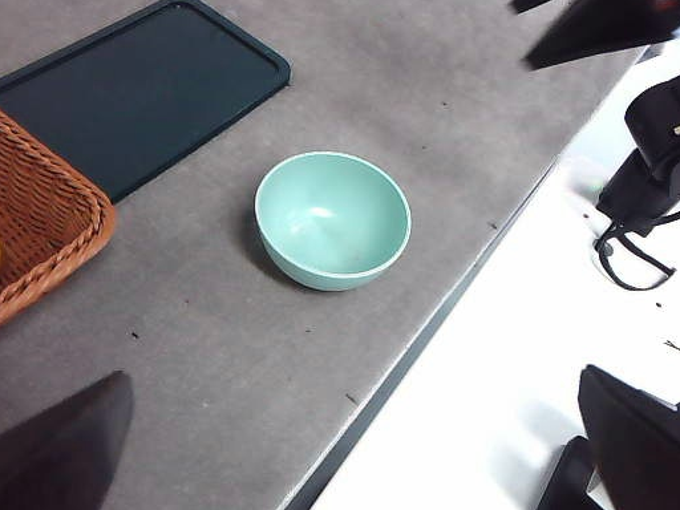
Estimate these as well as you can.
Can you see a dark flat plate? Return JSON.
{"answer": true}
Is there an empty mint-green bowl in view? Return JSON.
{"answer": true}
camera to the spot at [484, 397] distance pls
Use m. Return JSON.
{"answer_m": 0.45}
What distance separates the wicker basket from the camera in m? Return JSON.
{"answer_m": 0.44}
